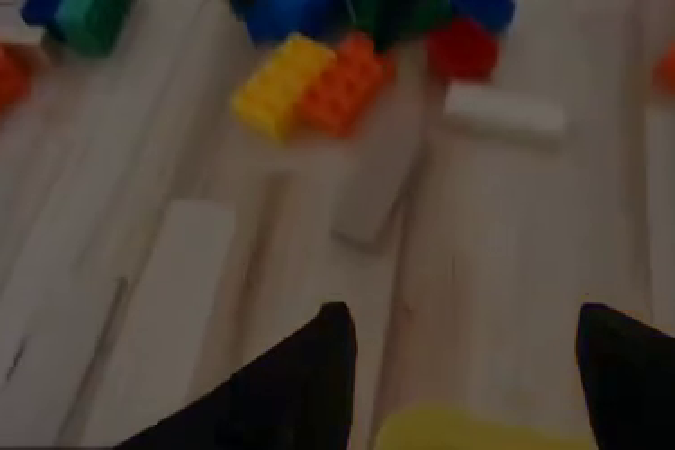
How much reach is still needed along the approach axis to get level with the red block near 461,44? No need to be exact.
28 cm.
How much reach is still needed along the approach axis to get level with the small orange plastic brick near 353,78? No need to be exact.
26 cm.
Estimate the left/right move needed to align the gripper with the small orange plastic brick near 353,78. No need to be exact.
5 cm left.
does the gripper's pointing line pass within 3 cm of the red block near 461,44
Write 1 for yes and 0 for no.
0
